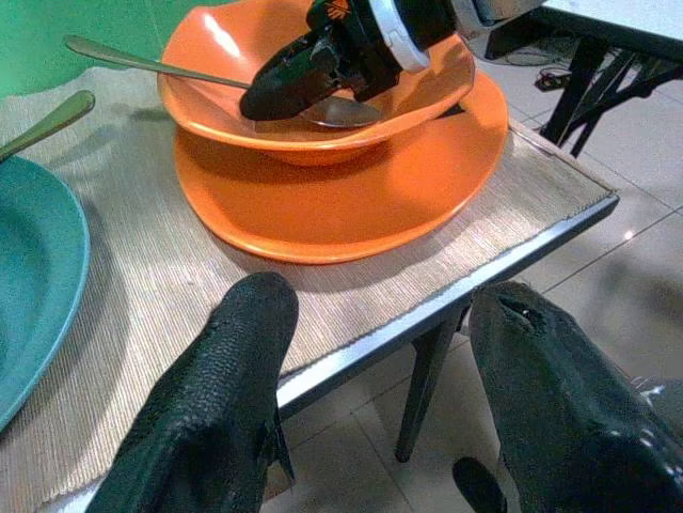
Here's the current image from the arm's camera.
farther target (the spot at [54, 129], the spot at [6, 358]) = The spot at [54, 129].
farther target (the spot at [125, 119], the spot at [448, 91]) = The spot at [125, 119].
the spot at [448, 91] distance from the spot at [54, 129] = 21.8 centimeters.
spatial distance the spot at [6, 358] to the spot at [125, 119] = 18.7 centimeters.
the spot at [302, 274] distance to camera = 22.3 centimeters.
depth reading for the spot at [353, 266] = 22.6 centimeters.
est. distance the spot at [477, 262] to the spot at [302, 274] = 9.2 centimeters.
